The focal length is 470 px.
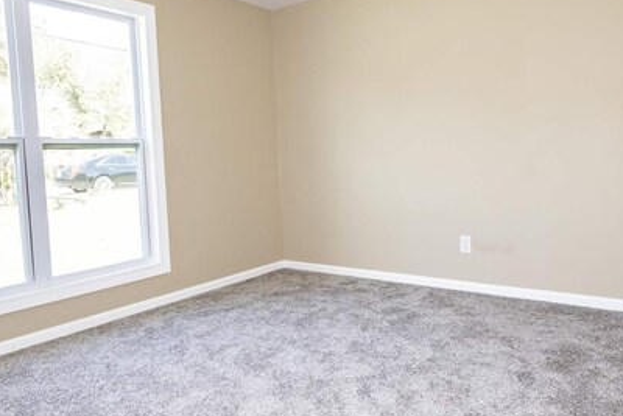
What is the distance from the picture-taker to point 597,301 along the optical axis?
3222 mm

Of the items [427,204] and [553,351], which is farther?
[427,204]

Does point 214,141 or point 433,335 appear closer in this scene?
point 433,335

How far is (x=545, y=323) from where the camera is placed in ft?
9.87

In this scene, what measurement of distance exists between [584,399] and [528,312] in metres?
1.15

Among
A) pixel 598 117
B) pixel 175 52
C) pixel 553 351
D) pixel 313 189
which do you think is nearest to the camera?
pixel 553 351

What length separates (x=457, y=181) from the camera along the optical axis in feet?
12.2

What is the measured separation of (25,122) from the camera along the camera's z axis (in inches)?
116

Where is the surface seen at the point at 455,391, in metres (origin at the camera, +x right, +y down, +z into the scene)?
(0.66, 0.84, 2.22)

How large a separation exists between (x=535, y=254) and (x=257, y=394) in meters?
2.27

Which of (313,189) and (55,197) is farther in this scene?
(313,189)

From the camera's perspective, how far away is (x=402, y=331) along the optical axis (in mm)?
2998

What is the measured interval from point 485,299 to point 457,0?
7.43ft

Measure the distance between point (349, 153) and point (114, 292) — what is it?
7.39ft

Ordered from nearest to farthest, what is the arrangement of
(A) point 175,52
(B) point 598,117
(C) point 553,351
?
1. (C) point 553,351
2. (B) point 598,117
3. (A) point 175,52

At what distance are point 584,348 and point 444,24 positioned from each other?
8.07 feet

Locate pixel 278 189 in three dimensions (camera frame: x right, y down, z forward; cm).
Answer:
(-34, -20, 478)

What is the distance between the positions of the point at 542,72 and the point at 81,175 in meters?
3.31

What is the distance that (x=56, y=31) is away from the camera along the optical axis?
10.2 feet

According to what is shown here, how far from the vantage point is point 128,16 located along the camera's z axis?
3.47 m

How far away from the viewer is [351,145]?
168 inches

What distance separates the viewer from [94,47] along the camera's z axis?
10.9 feet

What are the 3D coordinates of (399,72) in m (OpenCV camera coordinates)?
(0.74, -1.14, 3.91)
